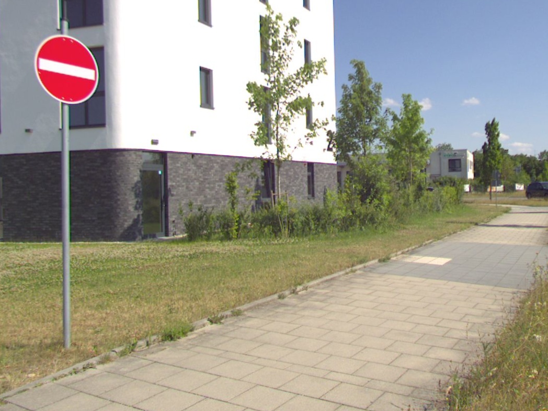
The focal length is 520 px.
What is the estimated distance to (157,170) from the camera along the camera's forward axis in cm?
1816

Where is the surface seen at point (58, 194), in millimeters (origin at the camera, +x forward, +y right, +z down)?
(17685, -6910, -356)

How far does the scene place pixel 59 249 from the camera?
15.4m

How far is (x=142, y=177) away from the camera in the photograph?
56.9 ft

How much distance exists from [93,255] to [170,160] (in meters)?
6.33

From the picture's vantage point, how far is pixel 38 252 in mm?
14249

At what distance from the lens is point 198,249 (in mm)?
12987

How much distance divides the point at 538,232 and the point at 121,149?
1366 centimetres

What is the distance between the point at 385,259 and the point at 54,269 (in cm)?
630

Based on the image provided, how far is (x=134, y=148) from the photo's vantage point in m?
17.1

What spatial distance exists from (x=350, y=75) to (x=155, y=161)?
28.1ft

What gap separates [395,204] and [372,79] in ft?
19.2

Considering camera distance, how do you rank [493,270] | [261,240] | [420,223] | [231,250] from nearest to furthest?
[493,270], [231,250], [261,240], [420,223]

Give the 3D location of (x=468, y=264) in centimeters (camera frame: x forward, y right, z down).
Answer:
(963, 368, 109)

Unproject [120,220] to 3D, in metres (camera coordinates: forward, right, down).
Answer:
(17.00, -4.76, 0.45)

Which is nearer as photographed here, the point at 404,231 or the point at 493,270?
the point at 493,270

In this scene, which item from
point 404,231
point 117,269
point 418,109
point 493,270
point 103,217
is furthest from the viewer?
point 418,109

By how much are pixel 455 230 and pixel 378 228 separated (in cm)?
250

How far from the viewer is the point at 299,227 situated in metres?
14.5

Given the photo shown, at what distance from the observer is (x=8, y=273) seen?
33.1 feet

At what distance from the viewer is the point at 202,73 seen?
20.4 metres

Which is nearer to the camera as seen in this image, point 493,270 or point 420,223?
point 493,270

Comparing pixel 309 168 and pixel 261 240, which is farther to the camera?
pixel 309 168
